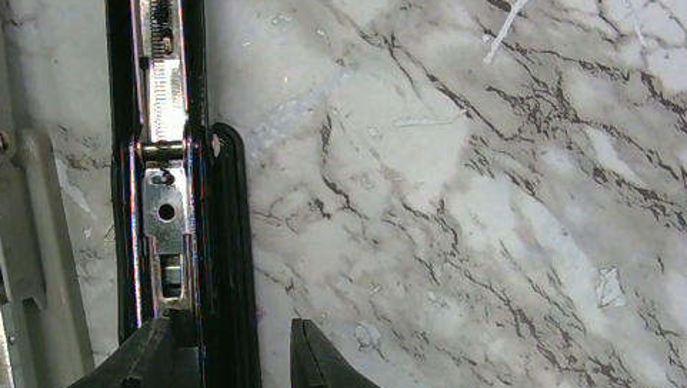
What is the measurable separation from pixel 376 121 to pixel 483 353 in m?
0.072

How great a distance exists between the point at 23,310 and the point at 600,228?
0.522ft

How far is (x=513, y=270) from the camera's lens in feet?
0.594

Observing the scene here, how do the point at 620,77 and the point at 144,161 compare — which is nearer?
the point at 144,161

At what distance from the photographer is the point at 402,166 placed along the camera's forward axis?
7.06 inches

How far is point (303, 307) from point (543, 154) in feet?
0.260

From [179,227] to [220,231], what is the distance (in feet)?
0.046

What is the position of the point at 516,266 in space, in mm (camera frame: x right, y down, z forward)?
(48, 21, 181)

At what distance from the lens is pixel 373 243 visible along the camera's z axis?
17.8cm

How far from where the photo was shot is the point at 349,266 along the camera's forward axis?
0.178m

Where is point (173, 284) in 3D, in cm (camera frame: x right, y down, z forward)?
(-4.2, 2.2, 14.7)

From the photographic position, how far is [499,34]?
0.182m

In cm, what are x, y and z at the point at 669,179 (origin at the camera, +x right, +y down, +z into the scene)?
(8.9, -0.3, 18.5)

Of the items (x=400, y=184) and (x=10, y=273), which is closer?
(x=10, y=273)

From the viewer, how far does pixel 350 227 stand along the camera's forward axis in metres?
0.178

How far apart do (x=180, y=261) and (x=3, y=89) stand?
6.7 centimetres

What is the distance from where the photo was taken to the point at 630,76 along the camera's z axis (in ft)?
0.605

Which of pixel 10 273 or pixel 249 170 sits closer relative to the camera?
pixel 10 273

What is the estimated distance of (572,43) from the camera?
0.183 meters

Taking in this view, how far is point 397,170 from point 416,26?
0.040 meters

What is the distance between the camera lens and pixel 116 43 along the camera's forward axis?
0.151 m
